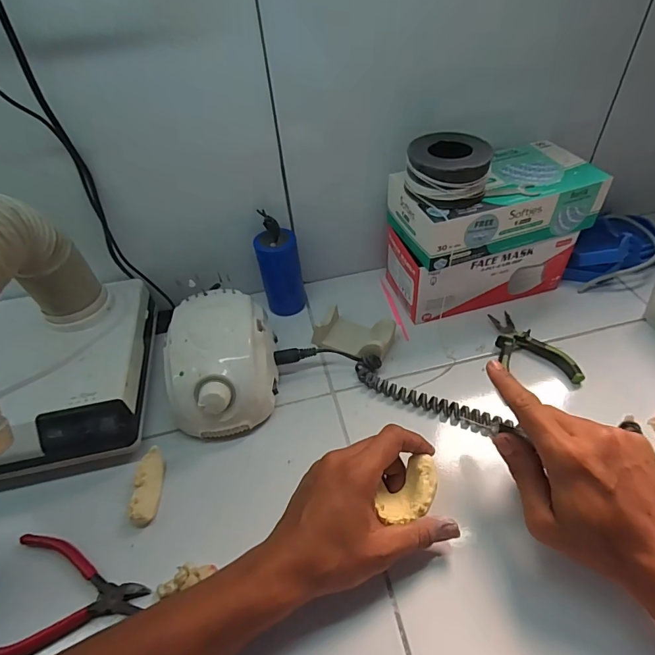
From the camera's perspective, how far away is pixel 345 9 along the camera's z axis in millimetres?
488

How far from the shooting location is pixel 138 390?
1.414ft

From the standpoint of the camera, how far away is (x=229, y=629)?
0.271 metres

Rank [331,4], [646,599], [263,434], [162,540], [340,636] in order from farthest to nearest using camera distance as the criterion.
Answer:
[331,4] > [263,434] > [162,540] > [340,636] > [646,599]

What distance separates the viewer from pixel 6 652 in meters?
0.300

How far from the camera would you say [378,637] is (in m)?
0.299

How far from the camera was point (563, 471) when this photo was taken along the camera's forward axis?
282 millimetres

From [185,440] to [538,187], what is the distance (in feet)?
1.461

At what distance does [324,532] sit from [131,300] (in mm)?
335

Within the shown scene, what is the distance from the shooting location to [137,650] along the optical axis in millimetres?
256

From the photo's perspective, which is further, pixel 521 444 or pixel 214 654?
pixel 521 444

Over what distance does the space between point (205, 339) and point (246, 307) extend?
57 mm

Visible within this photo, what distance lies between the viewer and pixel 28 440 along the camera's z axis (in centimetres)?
37.2

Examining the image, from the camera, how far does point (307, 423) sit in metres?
0.436

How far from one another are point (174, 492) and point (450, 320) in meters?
0.356

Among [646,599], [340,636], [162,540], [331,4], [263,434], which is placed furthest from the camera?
[331,4]

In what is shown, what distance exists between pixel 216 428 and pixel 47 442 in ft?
0.473

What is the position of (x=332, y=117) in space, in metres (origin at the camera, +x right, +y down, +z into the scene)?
(0.008, -0.277, 0.561)

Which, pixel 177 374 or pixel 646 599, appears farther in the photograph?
pixel 177 374

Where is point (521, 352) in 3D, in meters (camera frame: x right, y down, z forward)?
(0.223, 0.029, 0.474)

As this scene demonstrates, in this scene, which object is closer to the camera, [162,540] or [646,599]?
[646,599]

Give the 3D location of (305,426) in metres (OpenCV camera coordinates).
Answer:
(-0.022, 0.103, 0.434)

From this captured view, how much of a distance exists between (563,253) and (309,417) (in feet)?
1.164
